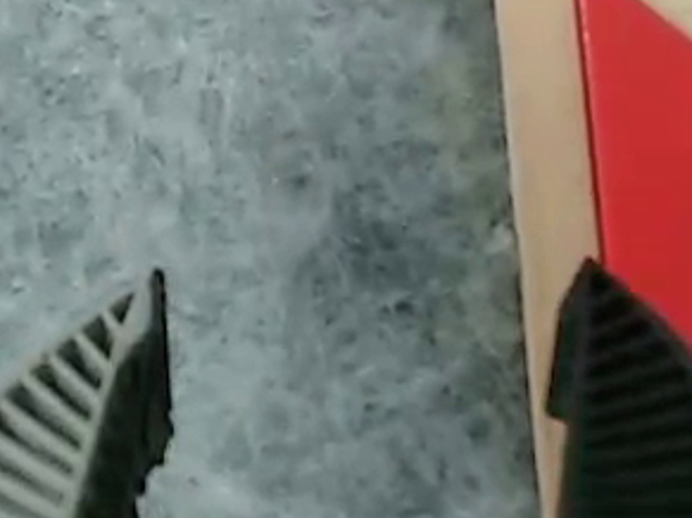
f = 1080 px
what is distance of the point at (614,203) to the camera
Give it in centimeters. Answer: The camera is 13.8 cm from the point at (614,203).
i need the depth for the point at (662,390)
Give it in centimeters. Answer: Its depth is about 10.4 cm.
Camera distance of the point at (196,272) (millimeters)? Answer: About 156 mm.
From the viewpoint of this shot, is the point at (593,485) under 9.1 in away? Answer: Yes
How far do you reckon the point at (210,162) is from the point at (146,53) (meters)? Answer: About 0.018 m apart.
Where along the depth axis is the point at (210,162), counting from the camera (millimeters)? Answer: It's roughly 154 mm from the lens.
